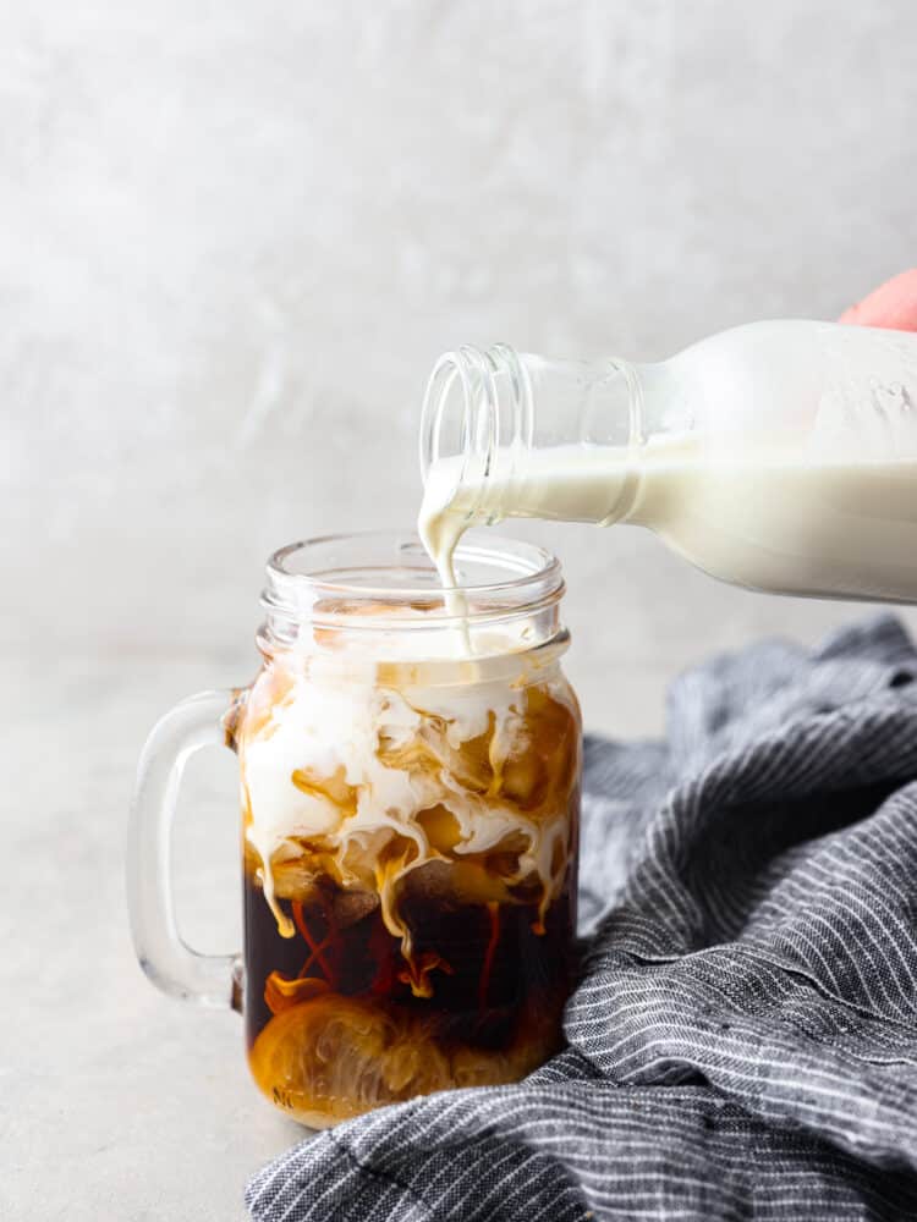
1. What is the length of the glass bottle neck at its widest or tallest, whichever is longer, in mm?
56 mm.
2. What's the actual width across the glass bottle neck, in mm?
36 mm.
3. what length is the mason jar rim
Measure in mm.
69 mm.
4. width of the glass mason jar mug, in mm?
97 mm.
